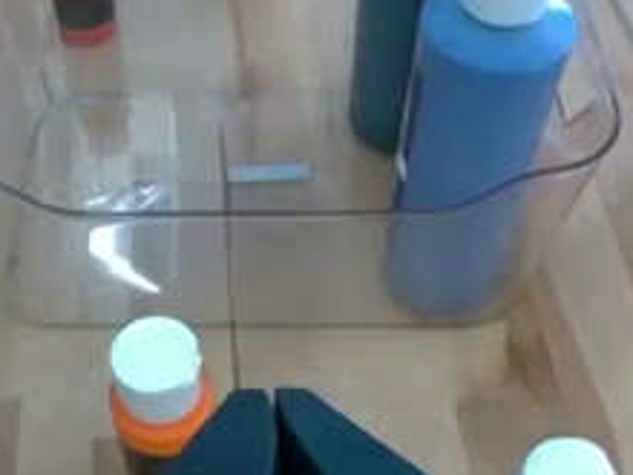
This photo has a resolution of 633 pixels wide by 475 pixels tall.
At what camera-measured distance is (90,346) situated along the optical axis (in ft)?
1.277

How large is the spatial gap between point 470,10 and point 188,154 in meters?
0.197

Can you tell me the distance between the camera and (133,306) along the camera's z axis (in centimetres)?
38.1

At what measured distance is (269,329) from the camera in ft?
1.307

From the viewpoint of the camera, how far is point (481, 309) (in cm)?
38.9

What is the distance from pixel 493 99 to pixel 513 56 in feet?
0.046

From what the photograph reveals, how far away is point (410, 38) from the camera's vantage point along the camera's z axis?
409 millimetres

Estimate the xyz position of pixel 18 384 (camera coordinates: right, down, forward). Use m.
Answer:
(-0.125, 0.061, 0.376)

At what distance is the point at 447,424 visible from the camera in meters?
0.375

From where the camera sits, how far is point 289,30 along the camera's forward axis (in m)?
0.525

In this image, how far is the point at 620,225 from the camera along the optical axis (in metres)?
0.444

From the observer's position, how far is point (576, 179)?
32.5 cm

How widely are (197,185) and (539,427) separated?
0.191 meters

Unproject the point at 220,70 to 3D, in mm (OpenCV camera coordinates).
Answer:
(-53, -89, 502)

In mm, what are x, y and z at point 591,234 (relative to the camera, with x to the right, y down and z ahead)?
(122, -1, 439)
